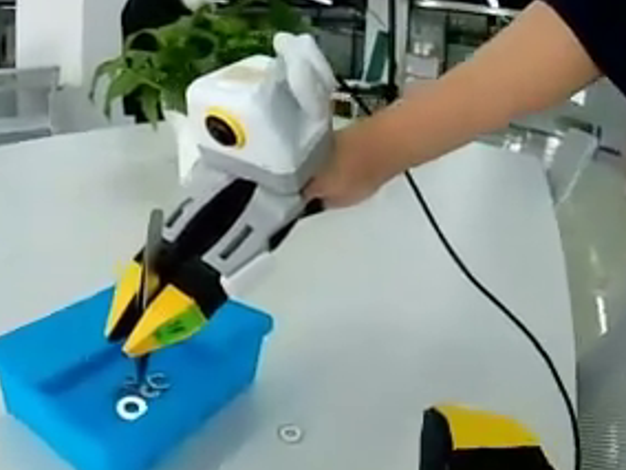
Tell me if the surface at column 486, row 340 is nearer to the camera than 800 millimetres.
Yes.
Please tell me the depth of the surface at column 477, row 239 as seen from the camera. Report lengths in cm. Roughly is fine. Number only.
70
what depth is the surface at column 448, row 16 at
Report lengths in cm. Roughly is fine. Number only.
524
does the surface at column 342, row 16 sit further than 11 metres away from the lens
No.
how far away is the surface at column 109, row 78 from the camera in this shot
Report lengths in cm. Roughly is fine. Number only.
68
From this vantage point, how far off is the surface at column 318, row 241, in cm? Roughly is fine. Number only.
62
